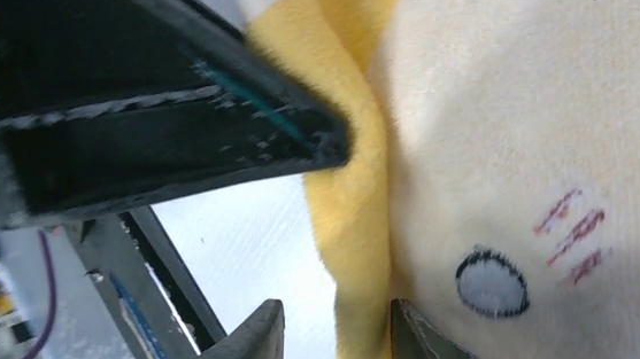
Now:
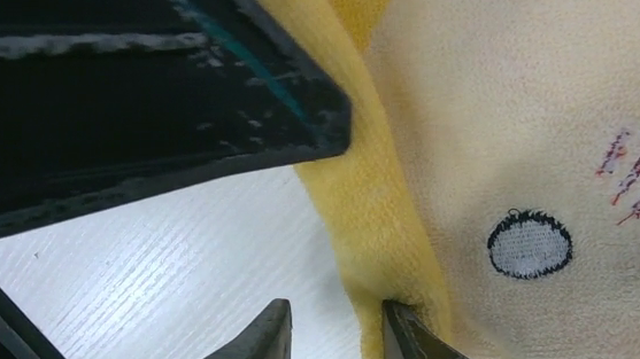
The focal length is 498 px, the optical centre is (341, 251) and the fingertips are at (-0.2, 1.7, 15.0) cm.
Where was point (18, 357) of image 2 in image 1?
[197, 316]
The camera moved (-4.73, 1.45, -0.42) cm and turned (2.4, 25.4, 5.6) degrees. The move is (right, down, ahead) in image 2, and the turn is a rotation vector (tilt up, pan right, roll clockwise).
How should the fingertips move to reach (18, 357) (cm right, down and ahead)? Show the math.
Same point in image 1: (197, 316)
Lens distortion: small
Corrected for the turn = (197, 316) rotated by (-2.4, -25.4, -5.6) degrees = (-91, 390)
Disparity in x = -91 − 18 = -109 px
Pixels from centre = -91 − 341 = -432 px
Depth = (focal length × move right − pixels from centre × move ahead) / disparity = (498 × (-4.73) − (-432) × (-0.42)) / (-109) = (-2355.54 − 181.44) / (-109) = -2536.98 / (-109) = 23.3 cm
Right of the camera = (x − centre x) × depth / focal length = (18 − 341) × 23.3 / 498 = -15.1 cm
Down from the camera = (y − centre y) × depth / focal length = (357 − 251) × 23.3 / 498 = 5.0 cm
From the fingertips = (right, down, depth) − fingertips = (-15.1, 5.0, 23.3) − (-0.2, 1.7, 15.0) = (-14.9, 3.3, 8.3) cm
Between the fingers? no
